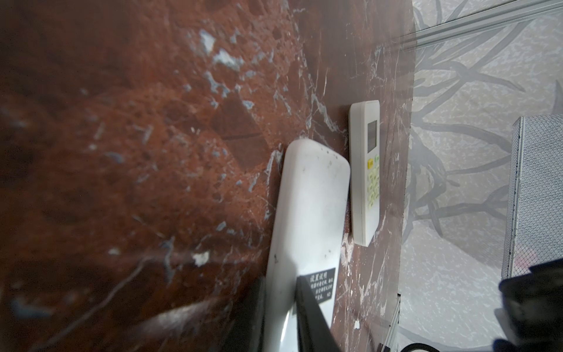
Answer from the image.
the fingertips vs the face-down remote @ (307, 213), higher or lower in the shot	lower
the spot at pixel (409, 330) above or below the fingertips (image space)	below
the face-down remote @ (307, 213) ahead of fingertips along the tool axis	0.8 inches
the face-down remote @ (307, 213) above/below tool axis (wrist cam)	1.1 inches up
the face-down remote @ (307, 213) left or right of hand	right
